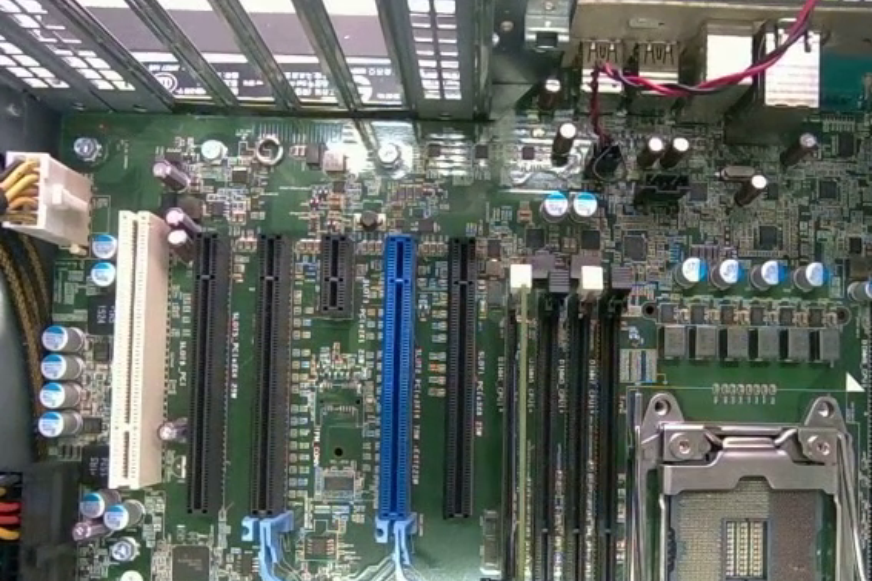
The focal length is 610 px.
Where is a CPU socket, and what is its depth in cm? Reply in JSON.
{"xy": [746, 571], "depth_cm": 19.9}
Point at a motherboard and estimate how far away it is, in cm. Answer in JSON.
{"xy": [388, 366], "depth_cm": 19.5}
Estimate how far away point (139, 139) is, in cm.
20.1
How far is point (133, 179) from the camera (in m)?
0.201
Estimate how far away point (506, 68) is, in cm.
19.7
